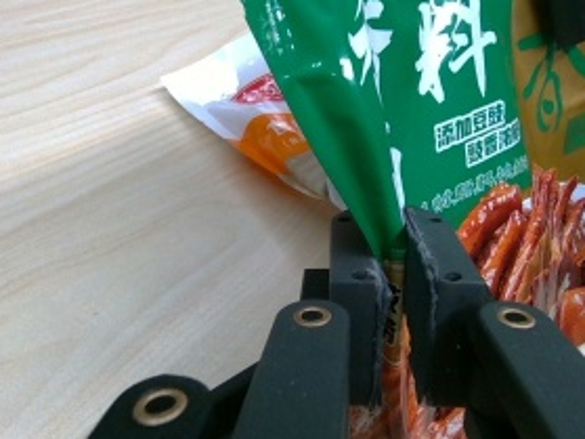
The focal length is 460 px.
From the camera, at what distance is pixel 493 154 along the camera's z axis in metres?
0.126

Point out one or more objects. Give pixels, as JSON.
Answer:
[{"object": "green film", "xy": [391, 265]}]

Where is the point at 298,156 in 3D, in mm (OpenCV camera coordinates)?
(3, -29, 210)

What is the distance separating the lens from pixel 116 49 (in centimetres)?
28.2

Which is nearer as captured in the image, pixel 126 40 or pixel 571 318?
pixel 571 318

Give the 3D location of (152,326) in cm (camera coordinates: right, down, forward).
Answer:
(-5.0, 3.8, 17.0)

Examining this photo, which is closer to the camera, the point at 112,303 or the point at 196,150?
the point at 112,303

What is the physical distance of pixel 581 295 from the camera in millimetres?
135

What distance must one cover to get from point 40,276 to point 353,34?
147 millimetres

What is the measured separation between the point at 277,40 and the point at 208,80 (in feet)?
0.657

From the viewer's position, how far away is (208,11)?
0.339 metres

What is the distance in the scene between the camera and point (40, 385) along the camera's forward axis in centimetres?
15.1

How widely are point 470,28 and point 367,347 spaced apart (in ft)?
0.269

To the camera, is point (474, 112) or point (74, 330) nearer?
point (474, 112)

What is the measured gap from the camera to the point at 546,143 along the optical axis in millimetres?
147

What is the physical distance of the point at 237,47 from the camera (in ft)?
0.955

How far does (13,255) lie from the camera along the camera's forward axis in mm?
180
